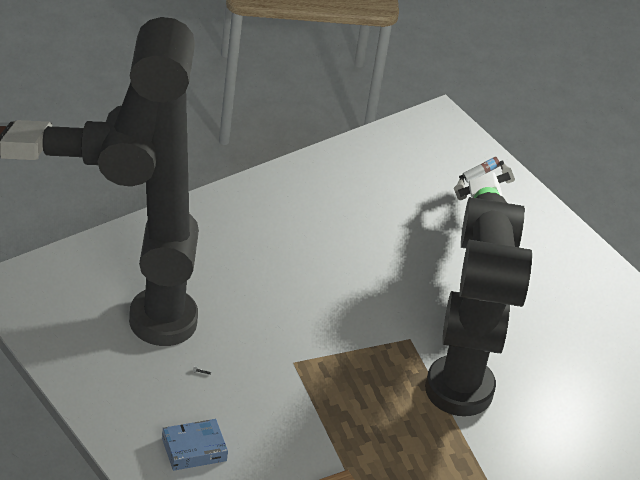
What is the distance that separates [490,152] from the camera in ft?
12.11

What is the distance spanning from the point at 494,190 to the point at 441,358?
33.8 cm

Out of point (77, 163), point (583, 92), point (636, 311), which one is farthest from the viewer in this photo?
point (583, 92)

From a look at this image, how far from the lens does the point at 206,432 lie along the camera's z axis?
3049 mm

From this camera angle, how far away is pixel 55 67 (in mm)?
5184

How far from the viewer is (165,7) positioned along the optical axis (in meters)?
5.44

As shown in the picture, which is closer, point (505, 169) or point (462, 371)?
point (462, 371)

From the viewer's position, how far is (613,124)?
5284mm

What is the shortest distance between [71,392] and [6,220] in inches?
66.03

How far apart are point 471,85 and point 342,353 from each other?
7.283ft

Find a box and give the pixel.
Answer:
[194, 444]

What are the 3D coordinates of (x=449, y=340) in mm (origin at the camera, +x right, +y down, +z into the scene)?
(212, 164, 3072)

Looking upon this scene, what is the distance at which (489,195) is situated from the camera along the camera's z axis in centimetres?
330.8

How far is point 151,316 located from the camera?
126.11 inches

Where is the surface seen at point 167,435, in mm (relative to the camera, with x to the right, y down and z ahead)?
(-246, 316, 3035)

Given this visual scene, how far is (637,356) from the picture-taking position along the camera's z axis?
332.7 centimetres

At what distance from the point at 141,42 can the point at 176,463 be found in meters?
0.68

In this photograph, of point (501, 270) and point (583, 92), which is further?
point (583, 92)
